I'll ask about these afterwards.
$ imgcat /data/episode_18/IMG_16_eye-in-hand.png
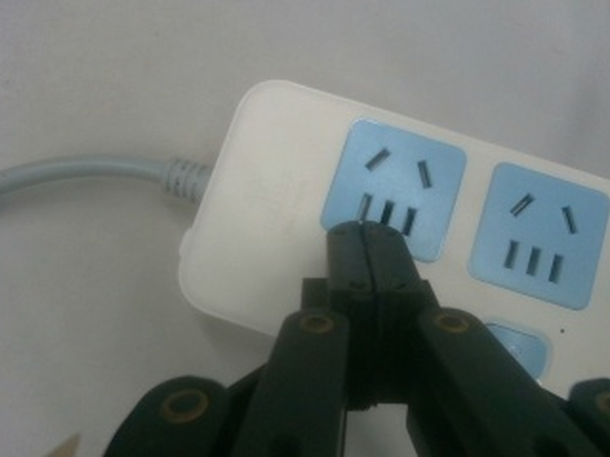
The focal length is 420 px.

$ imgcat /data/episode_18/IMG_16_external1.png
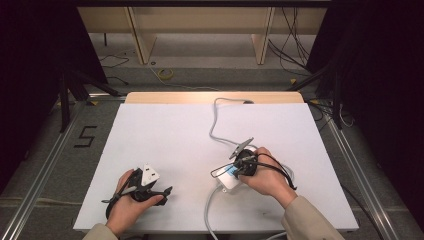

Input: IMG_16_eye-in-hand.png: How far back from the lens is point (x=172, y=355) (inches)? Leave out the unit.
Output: 5.5
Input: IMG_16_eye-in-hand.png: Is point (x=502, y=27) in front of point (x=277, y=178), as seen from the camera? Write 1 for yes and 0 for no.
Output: 0
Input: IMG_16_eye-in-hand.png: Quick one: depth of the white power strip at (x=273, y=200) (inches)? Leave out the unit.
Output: 4.6
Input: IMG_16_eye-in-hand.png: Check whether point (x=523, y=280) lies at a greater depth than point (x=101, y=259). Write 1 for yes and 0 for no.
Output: 0
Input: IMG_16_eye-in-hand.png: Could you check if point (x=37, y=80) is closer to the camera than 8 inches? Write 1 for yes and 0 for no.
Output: 1
